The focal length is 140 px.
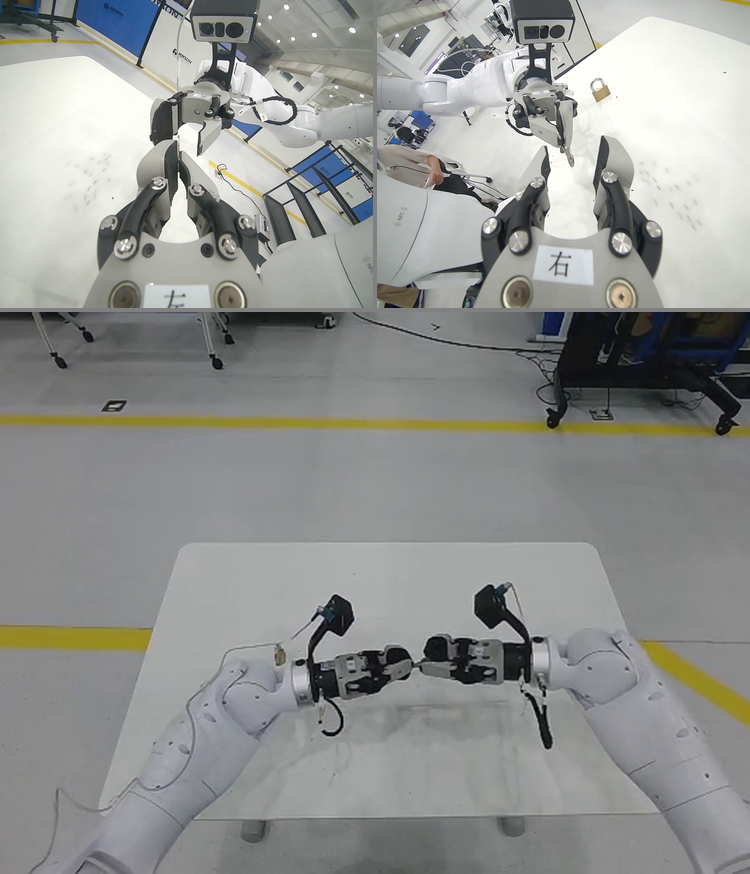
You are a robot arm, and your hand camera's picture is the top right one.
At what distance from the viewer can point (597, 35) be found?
7.704 ft

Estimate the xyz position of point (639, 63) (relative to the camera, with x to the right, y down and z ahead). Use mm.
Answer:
(207, -229, 388)

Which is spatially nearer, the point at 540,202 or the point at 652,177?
the point at 540,202

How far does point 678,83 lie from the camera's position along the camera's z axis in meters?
0.293

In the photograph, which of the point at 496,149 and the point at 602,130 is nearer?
the point at 602,130

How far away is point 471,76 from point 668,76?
46.3 centimetres

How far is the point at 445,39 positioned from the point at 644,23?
23.189 ft

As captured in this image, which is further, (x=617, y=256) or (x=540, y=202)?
(x=540, y=202)

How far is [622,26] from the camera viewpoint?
2.074m

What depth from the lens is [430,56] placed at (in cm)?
451.5

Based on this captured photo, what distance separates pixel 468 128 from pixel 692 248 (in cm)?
429.8

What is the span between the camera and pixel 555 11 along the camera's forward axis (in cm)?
14.1

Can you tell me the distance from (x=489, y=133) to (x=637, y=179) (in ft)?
9.726

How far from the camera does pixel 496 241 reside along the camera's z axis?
0.061 metres

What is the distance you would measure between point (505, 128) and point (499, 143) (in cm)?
31.6

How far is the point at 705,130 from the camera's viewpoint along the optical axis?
0.222 m

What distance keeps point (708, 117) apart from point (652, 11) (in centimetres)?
267.4

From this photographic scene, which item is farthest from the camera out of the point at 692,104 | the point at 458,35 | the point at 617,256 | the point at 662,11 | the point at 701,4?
the point at 458,35

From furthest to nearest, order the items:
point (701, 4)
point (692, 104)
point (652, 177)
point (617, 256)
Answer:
point (701, 4) → point (692, 104) → point (652, 177) → point (617, 256)

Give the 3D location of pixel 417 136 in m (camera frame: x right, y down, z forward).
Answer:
(-4.911, -0.234, 4.168)

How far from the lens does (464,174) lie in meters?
1.388

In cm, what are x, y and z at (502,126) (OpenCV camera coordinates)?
(-117.9, -34.4, 255.2)

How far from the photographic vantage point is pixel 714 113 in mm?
227
